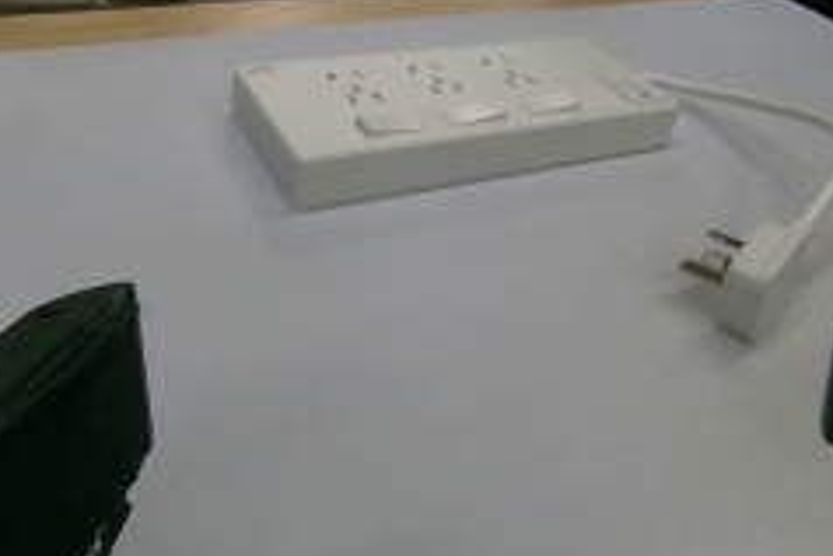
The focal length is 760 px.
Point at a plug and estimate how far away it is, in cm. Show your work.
Location: (747, 271)
Endpoints: (714, 310), (779, 224)
Size in pixels = √((779 - 714)² + (310 - 224)²) = 108 px
Physical size ≈ 4.1 cm
Distance from the camera = focal length · physical size / size in pixels = 760 · 4.1 / 108 = 28.9 cm
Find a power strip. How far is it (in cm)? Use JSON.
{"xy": [383, 124], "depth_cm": 32.9}
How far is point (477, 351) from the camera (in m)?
0.269
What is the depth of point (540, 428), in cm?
24.5
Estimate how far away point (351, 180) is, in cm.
32.0
